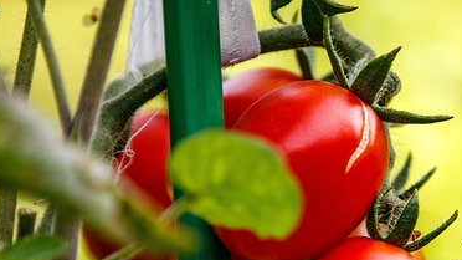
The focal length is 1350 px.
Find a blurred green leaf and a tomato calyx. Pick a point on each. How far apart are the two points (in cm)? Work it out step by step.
Blurred green leaf: pixel (236, 183), depth ≈ 30.5 cm
Tomato calyx: pixel (401, 213), depth ≈ 39.9 cm
Offset across the image ≈ 4.4 cm
Depth offset = 39.9 - 30.5 = 9.4 cm
Total distance = √(offset across the image² + depth offset²) = √(4.4² + 9.4²) = 10.4 cm
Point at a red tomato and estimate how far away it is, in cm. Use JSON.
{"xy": [318, 167], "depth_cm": 38.0}
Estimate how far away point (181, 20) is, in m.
0.390
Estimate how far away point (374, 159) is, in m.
0.389
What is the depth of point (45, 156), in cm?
26.6
